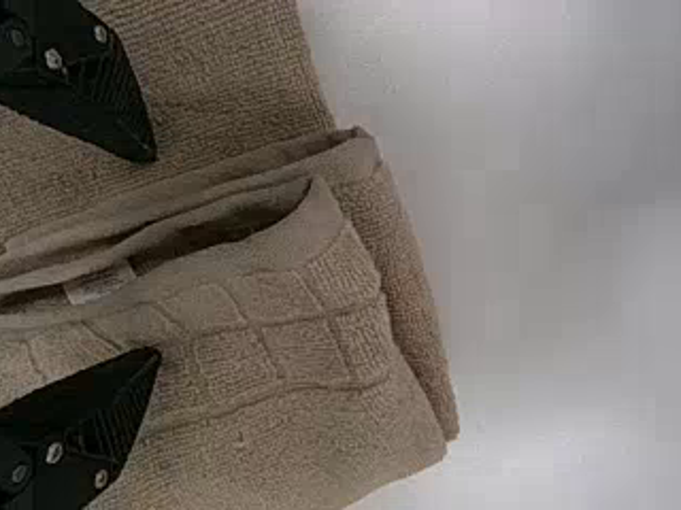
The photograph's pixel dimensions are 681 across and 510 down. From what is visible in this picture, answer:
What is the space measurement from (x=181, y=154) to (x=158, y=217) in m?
0.030

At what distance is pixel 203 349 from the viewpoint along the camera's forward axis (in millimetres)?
203

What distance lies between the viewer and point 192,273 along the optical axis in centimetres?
20.8

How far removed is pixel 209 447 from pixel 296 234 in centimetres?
10.7

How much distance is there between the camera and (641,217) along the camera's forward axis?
26.2cm

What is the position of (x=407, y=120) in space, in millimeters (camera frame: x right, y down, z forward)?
(33, -66, 227)

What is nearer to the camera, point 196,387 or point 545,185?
point 196,387

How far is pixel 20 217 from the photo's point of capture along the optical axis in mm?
194

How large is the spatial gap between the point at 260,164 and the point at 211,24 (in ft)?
0.213

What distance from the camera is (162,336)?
0.661 feet

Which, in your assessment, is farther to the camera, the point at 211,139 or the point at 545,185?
the point at 545,185

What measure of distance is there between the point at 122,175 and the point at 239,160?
5.2cm

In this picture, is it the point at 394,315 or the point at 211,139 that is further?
the point at 394,315

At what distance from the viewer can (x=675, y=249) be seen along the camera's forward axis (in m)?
0.269

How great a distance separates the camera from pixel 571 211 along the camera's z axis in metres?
0.252

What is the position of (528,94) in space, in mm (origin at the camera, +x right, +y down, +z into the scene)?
(96, -82, 237)

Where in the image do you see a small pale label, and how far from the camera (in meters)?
[98,283], 0.197 meters

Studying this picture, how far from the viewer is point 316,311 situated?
20.8 cm
